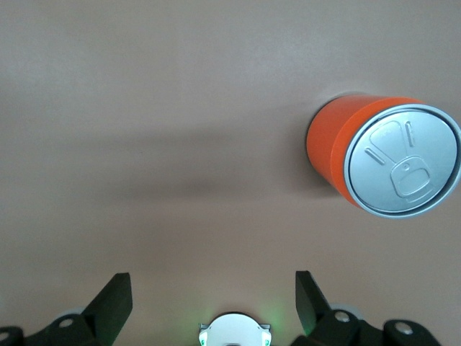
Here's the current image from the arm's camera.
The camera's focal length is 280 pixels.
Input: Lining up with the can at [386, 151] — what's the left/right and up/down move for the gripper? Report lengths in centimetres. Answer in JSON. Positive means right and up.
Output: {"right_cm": 22.4, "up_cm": 6.6}
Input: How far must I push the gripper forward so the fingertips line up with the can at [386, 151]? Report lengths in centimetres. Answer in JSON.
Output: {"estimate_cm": 22.3}
